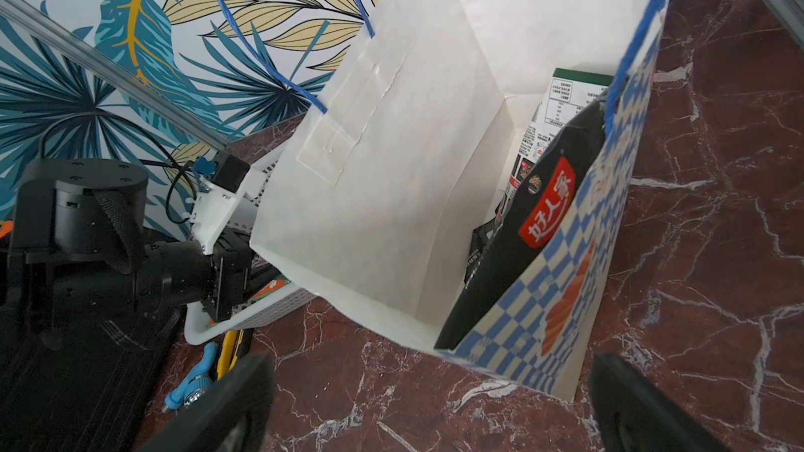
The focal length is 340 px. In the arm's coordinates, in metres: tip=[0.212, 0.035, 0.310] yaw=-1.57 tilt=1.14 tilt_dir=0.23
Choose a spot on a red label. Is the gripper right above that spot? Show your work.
Red label: at (529, 236)
Spot straight below the gripper: (574, 420)
Offset right in the picture ≈ 0.024 m, ignoring height (the point only appears left of the landing spot because of the viewpoint)
Offset up in the picture ≈ 0.061 m
Picture right, in the arm's axes = (cos(yaw), sin(yaw)) = (cos(-1.57), sin(-1.57)) = (0.001, -1.000)
Picture up, in the arm's axes = (-sin(yaw), cos(yaw)) = (1.000, 0.001)
Move = offset right * picture right + offset up * picture up = 0.024 * (0.001, -1.000) + 0.061 * (1.000, 0.001) = (0.061, -0.024) m
New position = tip + move = (0.212, 0.035) + (0.061, -0.024) = (0.273, 0.011) m
Distance to move = sqrt(0.061^2 + (-0.024)^2) = 0.066 m
Lined up (within 0.02 m)? 0.066 >= 0.02, so no
